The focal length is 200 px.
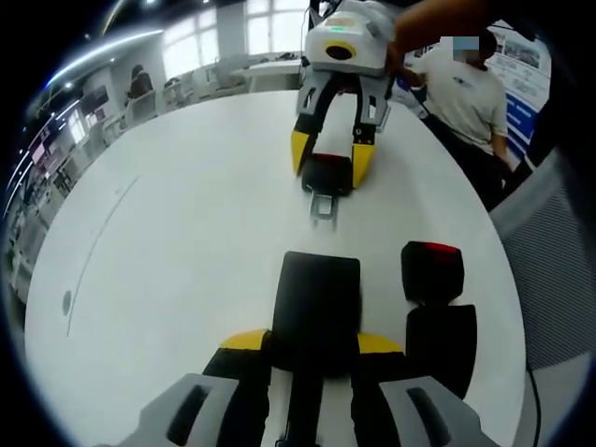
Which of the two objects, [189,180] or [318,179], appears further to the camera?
[189,180]

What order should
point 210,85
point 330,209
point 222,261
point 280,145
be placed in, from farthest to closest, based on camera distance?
point 210,85
point 280,145
point 330,209
point 222,261

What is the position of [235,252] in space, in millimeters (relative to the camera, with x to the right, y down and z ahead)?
(-52, 23, 158)

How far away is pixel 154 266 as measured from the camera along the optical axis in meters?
0.15

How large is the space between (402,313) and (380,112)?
18.9 cm

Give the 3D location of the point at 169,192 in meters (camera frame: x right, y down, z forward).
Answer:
(-0.161, -0.042, 0.210)

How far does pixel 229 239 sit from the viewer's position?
0.17 m

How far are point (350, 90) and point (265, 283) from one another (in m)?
0.24

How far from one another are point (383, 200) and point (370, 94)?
11.7 centimetres

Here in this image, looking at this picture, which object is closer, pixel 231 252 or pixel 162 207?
pixel 231 252

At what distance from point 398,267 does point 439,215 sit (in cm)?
10.0

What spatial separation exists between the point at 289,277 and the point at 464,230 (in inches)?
8.34

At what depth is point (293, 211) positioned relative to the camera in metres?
0.18

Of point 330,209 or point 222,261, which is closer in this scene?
point 222,261

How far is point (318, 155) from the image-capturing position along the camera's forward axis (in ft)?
0.68

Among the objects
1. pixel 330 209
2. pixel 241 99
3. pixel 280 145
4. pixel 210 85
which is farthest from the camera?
pixel 210 85

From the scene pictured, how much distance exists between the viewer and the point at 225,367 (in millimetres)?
64

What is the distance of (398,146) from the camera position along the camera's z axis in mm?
284

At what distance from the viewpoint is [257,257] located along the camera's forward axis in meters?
0.15

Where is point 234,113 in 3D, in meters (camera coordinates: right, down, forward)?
(-0.142, -0.246, 0.377)

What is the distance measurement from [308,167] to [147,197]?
212mm

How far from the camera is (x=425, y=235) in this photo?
0.17 metres

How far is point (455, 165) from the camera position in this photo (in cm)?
27.0
